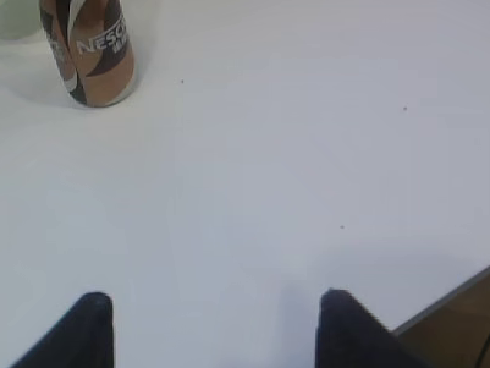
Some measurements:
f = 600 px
Along the gripper's pointing direction, the bottle at (82, 17) lies ahead of the fingertips by 32 centimeters.
To aim the arm at the bottle at (82, 17), jog it 9 centimeters to the left and 3 centimeters up.
